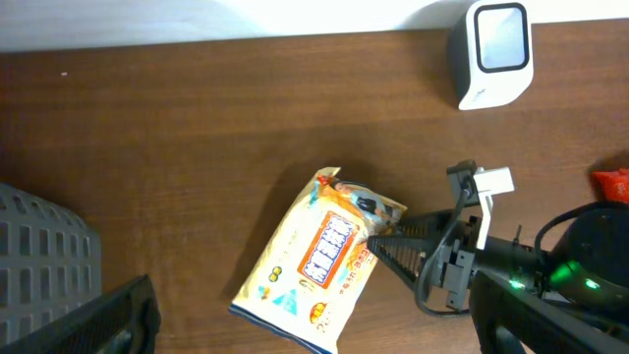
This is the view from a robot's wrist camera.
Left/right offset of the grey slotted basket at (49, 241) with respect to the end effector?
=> left: 25.6 centimeters
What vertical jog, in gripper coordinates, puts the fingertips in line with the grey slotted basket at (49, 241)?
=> down: 11.6 centimeters
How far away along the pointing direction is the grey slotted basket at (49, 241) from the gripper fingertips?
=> ~17.4 centimeters
